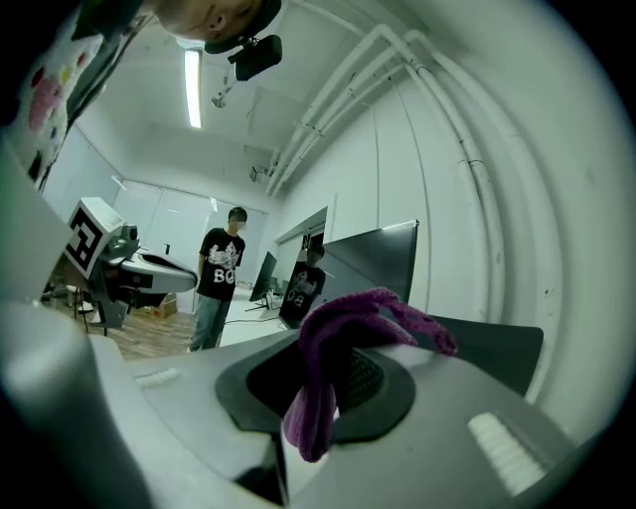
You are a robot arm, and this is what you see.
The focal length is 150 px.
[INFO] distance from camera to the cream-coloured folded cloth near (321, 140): Cream-coloured folded cloth not found
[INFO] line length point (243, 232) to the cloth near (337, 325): 3.5m
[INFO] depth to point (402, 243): 0.3m
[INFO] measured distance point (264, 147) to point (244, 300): 3.2m
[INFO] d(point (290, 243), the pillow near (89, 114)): Not in this picture
